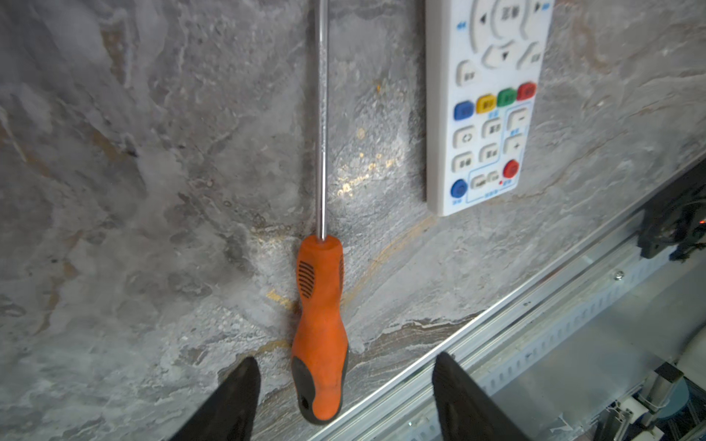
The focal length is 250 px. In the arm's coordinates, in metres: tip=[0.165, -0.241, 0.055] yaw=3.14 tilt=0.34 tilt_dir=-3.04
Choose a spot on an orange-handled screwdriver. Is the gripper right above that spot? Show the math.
Orange-handled screwdriver: at (320, 328)
Where the gripper would land: (325, 323)
Error right in the picture: about -0.002 m
Error up in the picture: about -0.002 m
Picture right, in the arm's axes = (cos(yaw), sin(yaw)) = (cos(3.14), sin(3.14)) = (-1.000, 0.002)
Picture up, in the arm's axes = (-sin(yaw), cos(yaw)) = (-0.002, -1.000)
Move = error right * picture right + error up * picture up = -0.002 * (-1.000, 0.002) + (-0.002) * (-0.002, -1.000) = (0.002, 0.002) m
Target = tip + move = (0.165, -0.241) + (0.002, 0.002) = (0.167, -0.239) m
Distance to move = sqrt(0.002^2 + 0.002^2) = 0.003 m
Lined up (within 0.02 m)? 0.003 < 0.02, so yes
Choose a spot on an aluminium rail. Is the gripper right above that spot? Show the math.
Aluminium rail: at (534, 324)
Where the gripper would land: (325, 323)
Error right in the picture: about 0.212 m
Error up in the picture: about -0.093 m
Picture right, in the arm's axes = (cos(yaw), sin(yaw)) = (cos(3.14), sin(3.14)) = (-1.000, 0.002)
Picture up, in the arm's axes = (-sin(yaw), cos(yaw)) = (-0.002, -1.000)
Move = error right * picture right + error up * picture up = 0.212 * (-1.000, 0.002) + (-0.093) * (-0.002, -1.000) = (-0.212, 0.093) m
Target = tip + move = (0.165, -0.241) + (-0.212, 0.093) = (-0.047, -0.148) m
Distance to move = sqrt((-0.212)^2 + 0.093^2) = 0.232 m
Lined up (within 0.02 m)? 0.232 >= 0.02, so no
